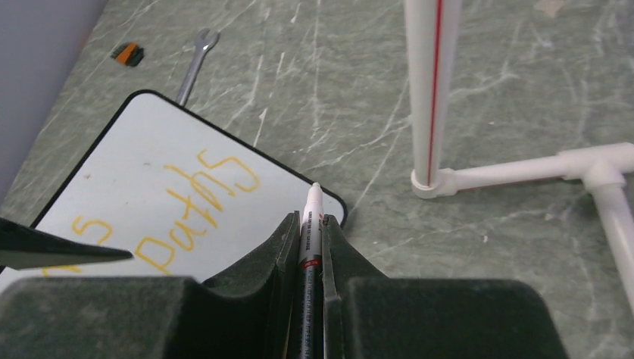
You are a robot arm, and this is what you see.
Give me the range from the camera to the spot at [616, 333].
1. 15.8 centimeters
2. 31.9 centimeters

2.

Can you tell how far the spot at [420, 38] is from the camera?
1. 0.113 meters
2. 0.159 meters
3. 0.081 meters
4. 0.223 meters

2.

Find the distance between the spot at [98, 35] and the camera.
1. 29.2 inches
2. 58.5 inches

1.

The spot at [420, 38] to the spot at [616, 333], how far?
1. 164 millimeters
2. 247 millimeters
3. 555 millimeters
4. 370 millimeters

4.

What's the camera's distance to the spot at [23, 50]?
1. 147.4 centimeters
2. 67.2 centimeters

2.

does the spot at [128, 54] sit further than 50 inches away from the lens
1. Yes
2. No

2.

